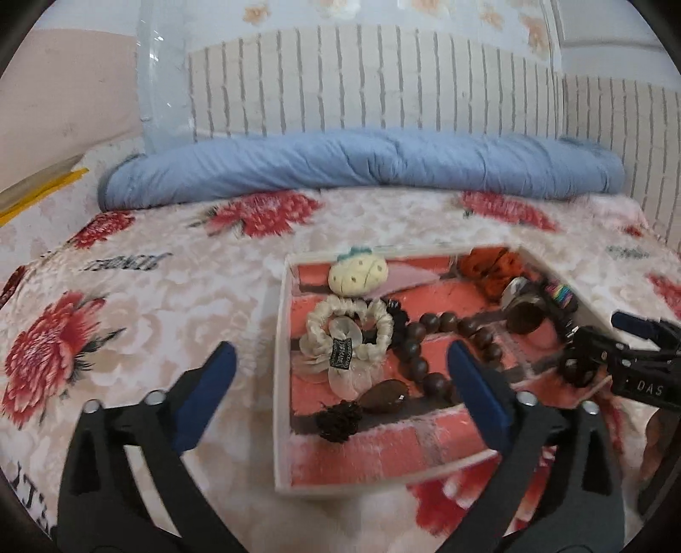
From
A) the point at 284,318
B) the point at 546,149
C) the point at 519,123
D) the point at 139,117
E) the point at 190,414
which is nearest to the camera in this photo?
the point at 190,414

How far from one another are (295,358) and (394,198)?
47.6 centimetres

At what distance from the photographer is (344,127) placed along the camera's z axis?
0.96m

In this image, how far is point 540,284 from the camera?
0.22 metres

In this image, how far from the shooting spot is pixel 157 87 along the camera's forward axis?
2.475 feet

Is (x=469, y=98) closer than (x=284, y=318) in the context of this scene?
No

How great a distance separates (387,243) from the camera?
1.277 ft

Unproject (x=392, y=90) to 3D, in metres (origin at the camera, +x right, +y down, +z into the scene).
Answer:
(0.213, -0.733, 0.874)

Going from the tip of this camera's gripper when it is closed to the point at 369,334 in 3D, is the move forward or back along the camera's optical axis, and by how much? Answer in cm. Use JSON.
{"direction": "forward", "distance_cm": 7.6}

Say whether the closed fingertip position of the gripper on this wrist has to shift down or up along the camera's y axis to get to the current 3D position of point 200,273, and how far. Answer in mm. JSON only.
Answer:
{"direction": "up", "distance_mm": 31}

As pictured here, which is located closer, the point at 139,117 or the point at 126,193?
the point at 126,193

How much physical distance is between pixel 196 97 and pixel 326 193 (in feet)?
2.77

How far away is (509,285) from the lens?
0.23m

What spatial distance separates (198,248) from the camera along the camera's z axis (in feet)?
1.31

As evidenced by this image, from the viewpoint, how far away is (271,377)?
19.3 cm

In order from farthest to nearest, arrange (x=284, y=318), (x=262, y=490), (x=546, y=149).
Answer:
(x=546, y=149), (x=284, y=318), (x=262, y=490)

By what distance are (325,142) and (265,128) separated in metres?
0.48

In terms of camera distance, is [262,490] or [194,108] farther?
[194,108]

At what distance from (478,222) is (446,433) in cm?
42.3

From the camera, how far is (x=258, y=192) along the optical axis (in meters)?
0.65

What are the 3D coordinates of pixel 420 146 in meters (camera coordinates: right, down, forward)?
(0.222, -0.345, 0.650)

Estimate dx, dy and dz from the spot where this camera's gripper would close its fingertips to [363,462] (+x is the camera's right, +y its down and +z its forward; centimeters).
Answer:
(1.5, 8.6, 0.3)

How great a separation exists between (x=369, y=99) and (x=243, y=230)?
2.687ft

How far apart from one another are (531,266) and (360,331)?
0.28m

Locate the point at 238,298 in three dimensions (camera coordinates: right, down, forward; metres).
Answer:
(-0.114, 0.031, 0.280)

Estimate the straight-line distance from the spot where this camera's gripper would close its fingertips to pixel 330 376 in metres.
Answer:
0.07

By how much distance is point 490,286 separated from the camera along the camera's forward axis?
267 millimetres
